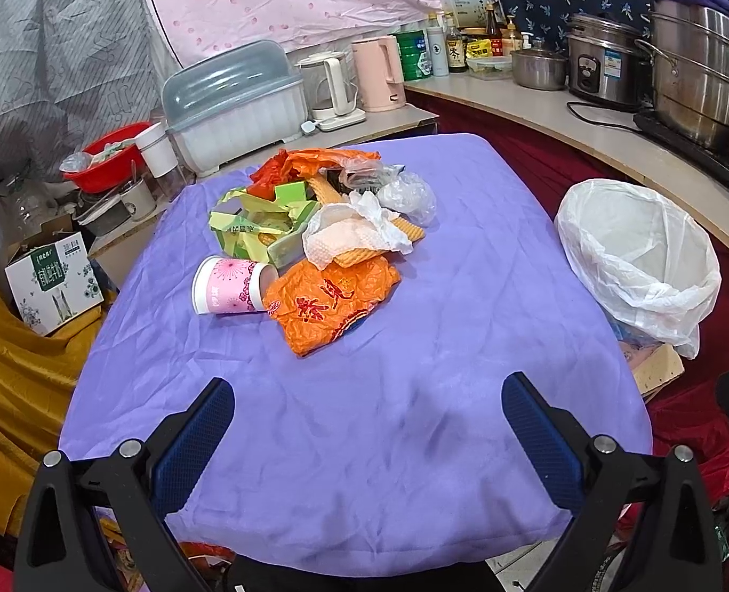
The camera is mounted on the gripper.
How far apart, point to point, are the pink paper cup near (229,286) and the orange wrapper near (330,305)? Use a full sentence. Measured in 3D, the distance from the pink paper cup near (229,286) to the orange wrapper near (330,305) is 11.1 cm.
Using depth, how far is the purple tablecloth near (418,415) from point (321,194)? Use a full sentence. As the crow flies, the purple tablecloth near (418,415) to point (321,194) is 27.6 cm.
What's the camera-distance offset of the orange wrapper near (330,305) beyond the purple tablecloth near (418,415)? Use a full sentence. The camera's distance to the orange wrapper near (330,305) is greater than its distance to the purple tablecloth near (418,415) by 6.7 cm.
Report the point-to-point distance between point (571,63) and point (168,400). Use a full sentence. The straight-line distance between point (571,63) and point (168,400) is 112.5 cm.
